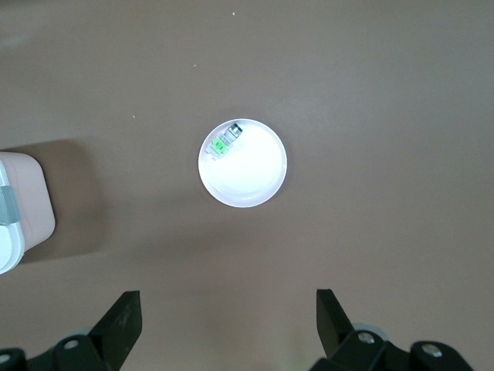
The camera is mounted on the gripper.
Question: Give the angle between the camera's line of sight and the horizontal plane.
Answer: Roughly 82 deg

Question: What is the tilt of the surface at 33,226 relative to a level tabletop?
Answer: Roughly 80 deg

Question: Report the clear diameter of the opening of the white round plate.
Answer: Roughly 17.2 centimeters

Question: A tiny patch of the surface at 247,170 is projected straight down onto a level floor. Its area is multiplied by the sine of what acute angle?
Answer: Roughly 88 deg

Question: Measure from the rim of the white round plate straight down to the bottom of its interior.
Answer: Roughly 1.5 centimeters

